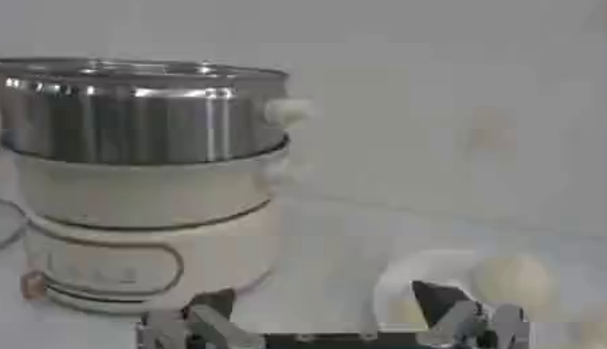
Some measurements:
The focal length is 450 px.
The distance between the lens and the surface at (423, 212) is 72.1 cm.
In the depth comparison of the surface at (285, 318) and the surface at (112, 177), the closer one is the surface at (112, 177).
The direct distance between the surface at (109, 44) and the surface at (480, 282) works out to 72.8 cm.
Seen from the camera, the surface at (147, 120) lies at a depth of 35.8 cm.
Along the camera's viewing axis, the surface at (480, 282) is 49.4 cm out.
From the lens, the surface at (109, 44) is about 81.3 cm away.
The camera's distance to the surface at (357, 168) comes out to 73.3 cm.
A string stretched from the surface at (357, 168) to the surface at (112, 177) would measure 44.4 cm.
